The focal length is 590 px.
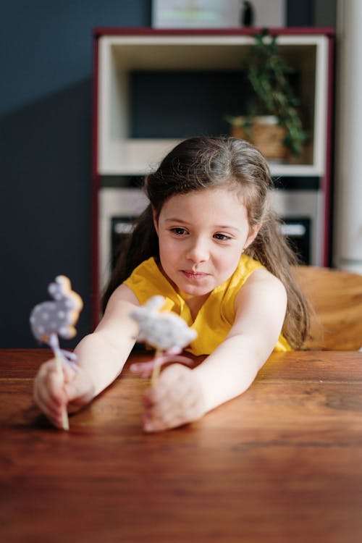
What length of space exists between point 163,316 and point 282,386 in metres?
0.28

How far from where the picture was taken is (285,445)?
612 mm

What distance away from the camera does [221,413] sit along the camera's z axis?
28.2 inches

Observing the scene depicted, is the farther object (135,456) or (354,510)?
(135,456)

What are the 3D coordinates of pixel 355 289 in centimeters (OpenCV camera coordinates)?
(43, 5, 147)

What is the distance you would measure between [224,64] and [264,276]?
1804 mm

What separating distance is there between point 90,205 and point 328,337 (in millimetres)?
1783

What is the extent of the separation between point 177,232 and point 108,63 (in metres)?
1.53

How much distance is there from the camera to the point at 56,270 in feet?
9.93

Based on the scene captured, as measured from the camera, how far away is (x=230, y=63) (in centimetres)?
266

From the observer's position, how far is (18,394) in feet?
2.57

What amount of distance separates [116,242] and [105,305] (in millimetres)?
998

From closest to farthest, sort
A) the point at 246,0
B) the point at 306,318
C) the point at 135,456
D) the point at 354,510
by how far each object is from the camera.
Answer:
the point at 354,510 → the point at 135,456 → the point at 306,318 → the point at 246,0

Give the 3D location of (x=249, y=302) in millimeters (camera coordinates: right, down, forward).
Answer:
(120, 55, 1037)

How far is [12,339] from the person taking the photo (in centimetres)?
307

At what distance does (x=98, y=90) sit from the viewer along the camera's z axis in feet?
7.61

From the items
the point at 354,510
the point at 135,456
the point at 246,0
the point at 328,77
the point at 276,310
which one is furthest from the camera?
the point at 246,0

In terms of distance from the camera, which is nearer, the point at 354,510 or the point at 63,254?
the point at 354,510

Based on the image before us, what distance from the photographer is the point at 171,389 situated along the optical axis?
65 cm

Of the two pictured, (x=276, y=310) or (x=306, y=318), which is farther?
(x=306, y=318)

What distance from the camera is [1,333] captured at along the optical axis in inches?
121

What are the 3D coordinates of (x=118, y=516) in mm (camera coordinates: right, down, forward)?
(-49, 192, 463)

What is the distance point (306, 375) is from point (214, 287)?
271 millimetres
